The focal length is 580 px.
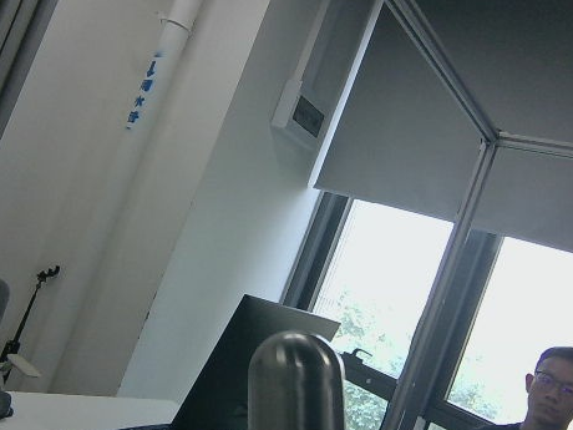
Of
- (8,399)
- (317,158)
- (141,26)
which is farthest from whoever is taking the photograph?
(317,158)

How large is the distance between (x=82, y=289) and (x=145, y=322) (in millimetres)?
402

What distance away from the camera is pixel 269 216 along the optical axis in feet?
9.506

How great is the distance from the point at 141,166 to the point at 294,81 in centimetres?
81.9

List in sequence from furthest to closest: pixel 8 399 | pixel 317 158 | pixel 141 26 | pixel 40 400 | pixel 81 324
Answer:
pixel 317 158, pixel 141 26, pixel 81 324, pixel 40 400, pixel 8 399

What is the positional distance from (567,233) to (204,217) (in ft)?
4.946

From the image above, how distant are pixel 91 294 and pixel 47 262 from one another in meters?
0.344

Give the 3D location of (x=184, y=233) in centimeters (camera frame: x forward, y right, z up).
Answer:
(243.5, -43.0, -7.9)

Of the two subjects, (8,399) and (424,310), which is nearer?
(8,399)

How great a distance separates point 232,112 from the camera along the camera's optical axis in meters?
2.495

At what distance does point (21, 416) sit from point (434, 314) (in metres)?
0.998

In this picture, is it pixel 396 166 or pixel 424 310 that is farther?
pixel 396 166

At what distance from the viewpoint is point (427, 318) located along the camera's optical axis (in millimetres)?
1448

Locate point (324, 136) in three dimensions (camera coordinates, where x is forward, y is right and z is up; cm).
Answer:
(309.5, 20.0, 41.5)

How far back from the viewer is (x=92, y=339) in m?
2.498

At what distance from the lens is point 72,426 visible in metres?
1.310

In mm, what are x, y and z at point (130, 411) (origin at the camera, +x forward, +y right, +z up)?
(1557, -429, -541)

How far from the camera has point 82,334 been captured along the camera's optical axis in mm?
2528

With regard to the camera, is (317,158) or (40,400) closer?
(40,400)

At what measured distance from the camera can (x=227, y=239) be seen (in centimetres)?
267.5

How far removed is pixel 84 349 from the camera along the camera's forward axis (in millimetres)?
2507

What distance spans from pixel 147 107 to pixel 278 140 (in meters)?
0.634

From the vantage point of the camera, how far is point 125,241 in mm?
2552
